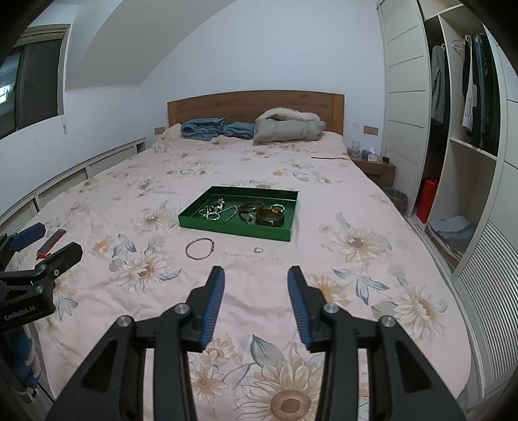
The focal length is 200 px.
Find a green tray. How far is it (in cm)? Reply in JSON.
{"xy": [189, 218], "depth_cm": 49.4}
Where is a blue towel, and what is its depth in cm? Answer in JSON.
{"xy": [202, 129], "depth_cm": 156.8}
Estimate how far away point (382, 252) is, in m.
0.379
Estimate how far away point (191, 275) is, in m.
0.361
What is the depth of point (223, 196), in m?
0.670
